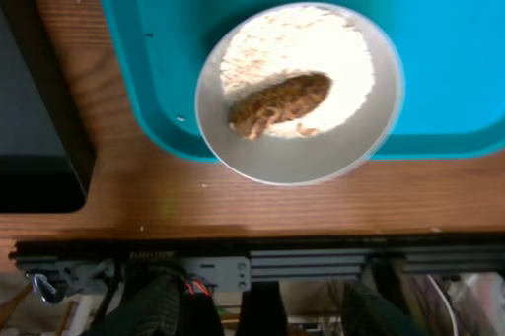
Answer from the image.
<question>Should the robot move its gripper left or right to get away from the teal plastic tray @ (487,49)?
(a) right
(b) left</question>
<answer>(b)</answer>
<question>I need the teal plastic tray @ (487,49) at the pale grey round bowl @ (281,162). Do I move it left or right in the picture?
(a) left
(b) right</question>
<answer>(a)</answer>
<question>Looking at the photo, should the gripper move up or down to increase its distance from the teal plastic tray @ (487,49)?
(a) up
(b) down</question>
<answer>(b)</answer>
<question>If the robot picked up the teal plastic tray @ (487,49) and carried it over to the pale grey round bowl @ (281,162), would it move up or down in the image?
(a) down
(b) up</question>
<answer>(a)</answer>
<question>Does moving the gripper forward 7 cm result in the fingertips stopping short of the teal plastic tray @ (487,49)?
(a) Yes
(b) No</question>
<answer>(a)</answer>
